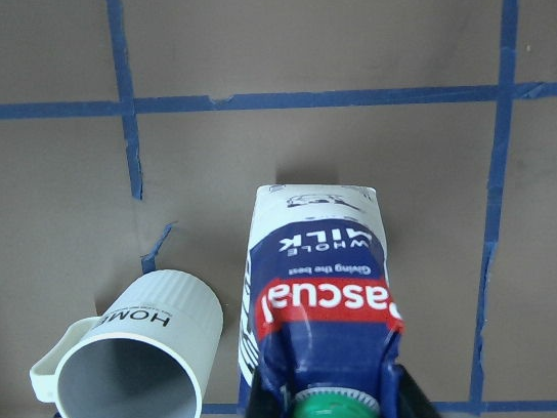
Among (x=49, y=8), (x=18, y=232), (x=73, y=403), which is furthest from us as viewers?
(x=18, y=232)

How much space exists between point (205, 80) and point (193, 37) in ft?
0.088

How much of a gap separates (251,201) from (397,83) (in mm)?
124

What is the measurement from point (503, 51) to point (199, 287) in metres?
0.254

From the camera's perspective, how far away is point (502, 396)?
36.0 centimetres

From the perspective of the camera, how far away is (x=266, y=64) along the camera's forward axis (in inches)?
12.06

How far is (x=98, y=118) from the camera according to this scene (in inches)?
12.74

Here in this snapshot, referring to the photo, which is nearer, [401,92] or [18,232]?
[401,92]

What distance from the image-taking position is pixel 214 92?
0.314 meters

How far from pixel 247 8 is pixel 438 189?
17.0 cm

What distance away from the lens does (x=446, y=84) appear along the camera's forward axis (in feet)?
0.991

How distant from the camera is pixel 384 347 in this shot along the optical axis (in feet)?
0.492

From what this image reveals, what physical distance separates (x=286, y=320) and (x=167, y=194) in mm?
201

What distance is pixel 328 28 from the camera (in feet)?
0.978

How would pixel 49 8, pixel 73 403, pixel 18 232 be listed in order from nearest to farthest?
pixel 73 403, pixel 49 8, pixel 18 232

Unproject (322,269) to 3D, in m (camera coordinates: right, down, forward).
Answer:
(0.016, 0.022, 0.169)

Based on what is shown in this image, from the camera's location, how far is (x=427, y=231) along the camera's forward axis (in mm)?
329

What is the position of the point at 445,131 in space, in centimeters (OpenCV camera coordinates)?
(11.0, -5.1, 31.0)

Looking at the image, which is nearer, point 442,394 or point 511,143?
point 511,143

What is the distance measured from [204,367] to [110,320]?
6.1 centimetres

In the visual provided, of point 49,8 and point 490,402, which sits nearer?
point 49,8

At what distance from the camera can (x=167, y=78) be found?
12.33 inches

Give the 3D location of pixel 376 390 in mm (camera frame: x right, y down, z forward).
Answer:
(31, 57, 148)
